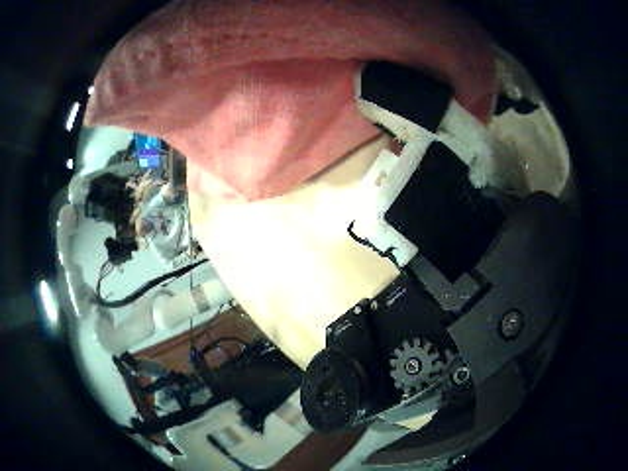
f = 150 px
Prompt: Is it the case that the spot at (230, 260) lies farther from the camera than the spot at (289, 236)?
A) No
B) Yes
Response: B) Yes

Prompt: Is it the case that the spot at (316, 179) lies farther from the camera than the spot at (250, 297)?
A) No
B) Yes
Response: A) No

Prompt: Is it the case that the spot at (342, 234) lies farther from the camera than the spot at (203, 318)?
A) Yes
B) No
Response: B) No

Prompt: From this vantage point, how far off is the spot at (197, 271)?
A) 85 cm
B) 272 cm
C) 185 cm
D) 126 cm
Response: C) 185 cm

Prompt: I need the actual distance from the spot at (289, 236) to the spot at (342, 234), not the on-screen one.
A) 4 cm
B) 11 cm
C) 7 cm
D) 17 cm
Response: C) 7 cm

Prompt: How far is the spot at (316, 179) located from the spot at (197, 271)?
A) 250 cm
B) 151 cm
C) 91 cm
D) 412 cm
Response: A) 250 cm

